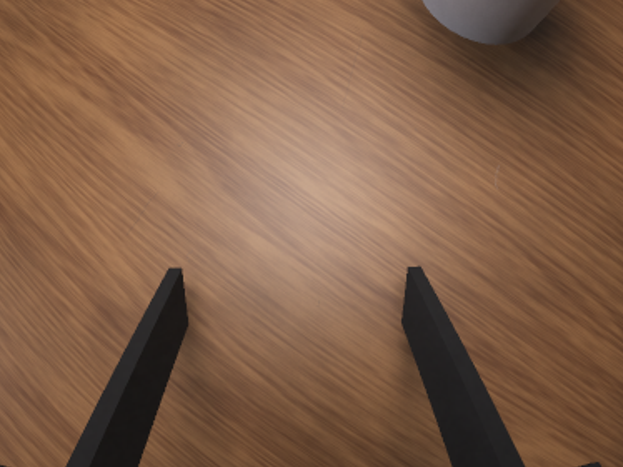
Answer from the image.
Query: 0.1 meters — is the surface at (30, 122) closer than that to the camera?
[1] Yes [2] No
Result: 2
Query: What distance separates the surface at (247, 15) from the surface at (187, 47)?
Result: 0.028 meters.
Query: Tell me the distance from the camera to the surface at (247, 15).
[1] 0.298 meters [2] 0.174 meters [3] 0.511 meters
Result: 2
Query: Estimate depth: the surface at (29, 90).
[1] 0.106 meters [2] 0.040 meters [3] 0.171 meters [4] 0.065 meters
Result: 3
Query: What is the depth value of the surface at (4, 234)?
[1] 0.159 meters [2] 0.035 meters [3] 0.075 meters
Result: 1
